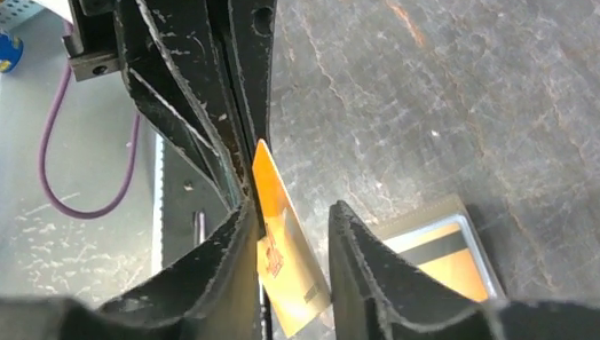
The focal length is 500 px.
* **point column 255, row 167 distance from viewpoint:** 7 inches
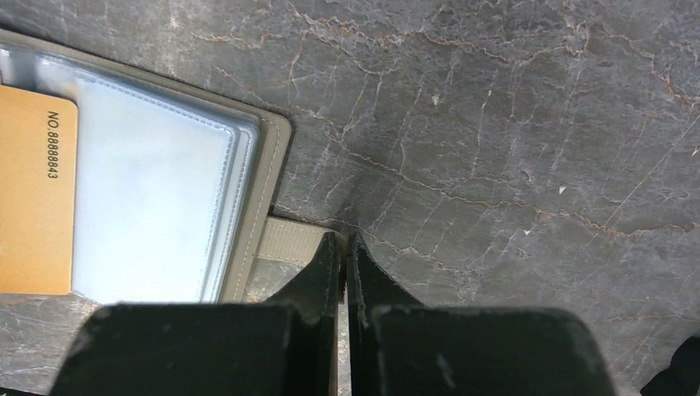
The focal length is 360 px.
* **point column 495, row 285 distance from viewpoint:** 7 inches
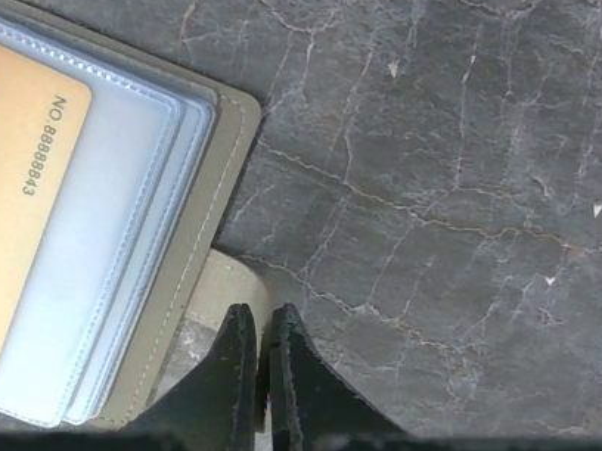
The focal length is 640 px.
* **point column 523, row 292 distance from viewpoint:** 7 inches
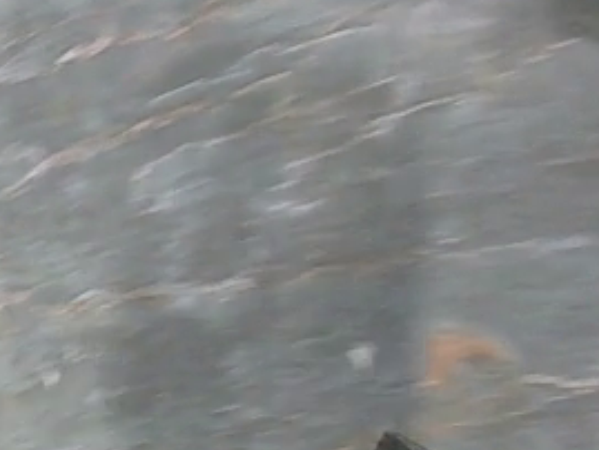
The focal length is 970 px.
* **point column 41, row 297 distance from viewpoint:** 9 inches
